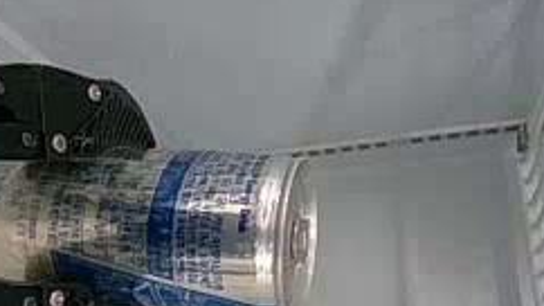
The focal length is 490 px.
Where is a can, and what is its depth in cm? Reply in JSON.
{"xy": [180, 228], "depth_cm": 13.5}
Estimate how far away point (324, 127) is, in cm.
37.2
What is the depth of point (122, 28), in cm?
26.5
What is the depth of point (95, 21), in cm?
25.9
